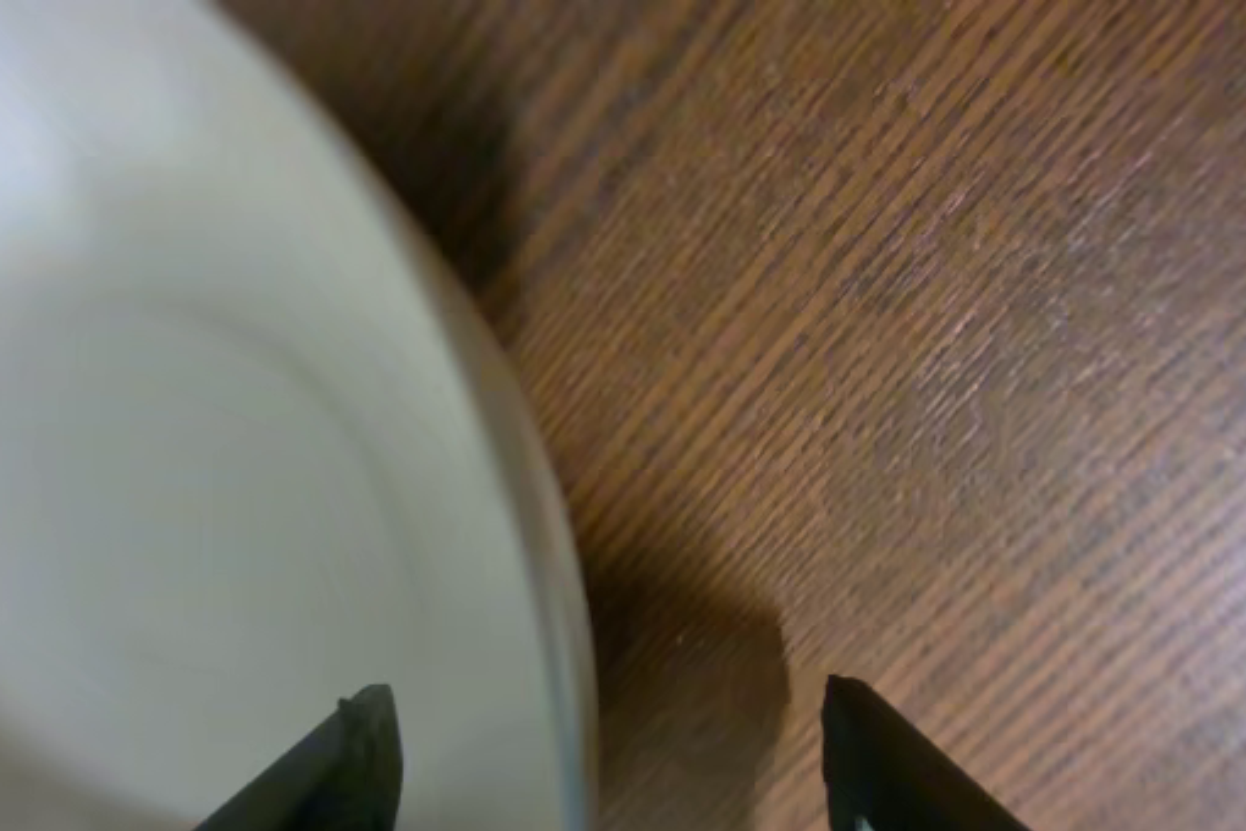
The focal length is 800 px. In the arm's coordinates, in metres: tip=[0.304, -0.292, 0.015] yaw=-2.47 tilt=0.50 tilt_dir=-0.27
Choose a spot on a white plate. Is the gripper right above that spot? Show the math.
White plate: pixel (189, 499)
Going straight down, the gripper lands at: (642, 665)
Error right in the image ≈ -0.085 m
Error up in the image ≈ 0.022 m
Image right, in the arm's axes = (cos(yaw), sin(yaw)) = (cos(-2.47), sin(-2.47)) = (-0.783, -0.622)
Image up, in the arm's axes = (-sin(yaw), cos(yaw)) = (0.622, -0.783)
Move = error right × image right + error up × image up = -0.085 × (-0.783, -0.622) + 0.022 × (0.622, -0.783) = (0.080, 0.036) m
Goal = tip + move = (0.304, -0.292) + (0.080, 0.036) = (0.384, -0.256) m
Distance to move = √(0.080² + 0.036²) = 0.088 m
Lined up (within 0.02 m)? 0.088 ≥ 0.02, so no
